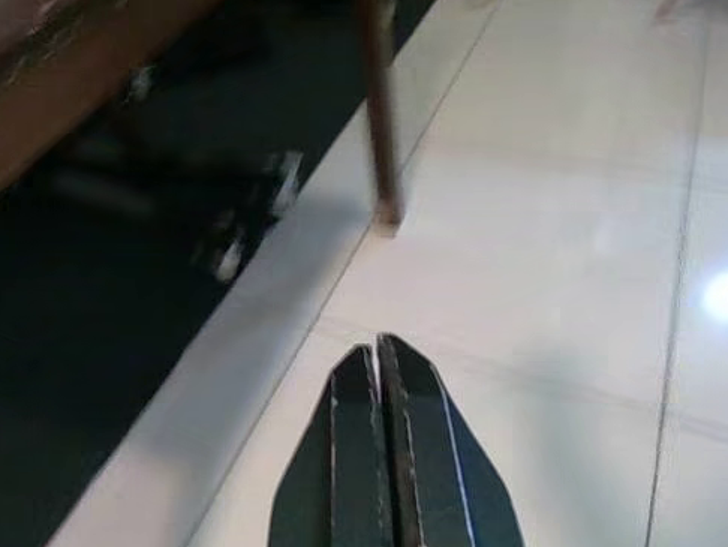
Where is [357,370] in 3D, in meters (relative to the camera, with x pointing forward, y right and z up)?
(0.093, -0.001, -0.015)

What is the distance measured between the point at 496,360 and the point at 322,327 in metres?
0.295

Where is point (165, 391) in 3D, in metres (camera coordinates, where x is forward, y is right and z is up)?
(0.991, -0.333, -0.199)

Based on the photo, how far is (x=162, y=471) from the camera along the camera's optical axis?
0.892m

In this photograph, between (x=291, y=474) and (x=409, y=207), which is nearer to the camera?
(x=291, y=474)

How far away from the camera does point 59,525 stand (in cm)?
83.3

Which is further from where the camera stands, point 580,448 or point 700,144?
point 700,144

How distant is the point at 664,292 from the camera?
1007 millimetres

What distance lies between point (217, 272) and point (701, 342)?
81.6 cm

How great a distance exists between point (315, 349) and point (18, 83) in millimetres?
723

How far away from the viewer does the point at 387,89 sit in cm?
97.3

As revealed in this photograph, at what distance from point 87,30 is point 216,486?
0.674 metres

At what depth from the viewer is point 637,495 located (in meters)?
0.796

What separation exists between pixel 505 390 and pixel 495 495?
0.879 m

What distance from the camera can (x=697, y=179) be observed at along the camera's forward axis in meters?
1.186

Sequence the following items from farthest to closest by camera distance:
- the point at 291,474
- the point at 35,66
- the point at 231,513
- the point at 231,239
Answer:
the point at 231,239
the point at 231,513
the point at 35,66
the point at 291,474

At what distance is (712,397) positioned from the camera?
2.878 ft

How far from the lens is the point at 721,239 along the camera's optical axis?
1.074 m

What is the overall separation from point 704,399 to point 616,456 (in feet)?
0.534

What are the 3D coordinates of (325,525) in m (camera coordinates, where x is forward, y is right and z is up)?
(0.070, -0.004, -0.029)

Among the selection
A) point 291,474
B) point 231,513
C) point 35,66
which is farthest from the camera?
point 231,513

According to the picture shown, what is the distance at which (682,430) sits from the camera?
0.848m
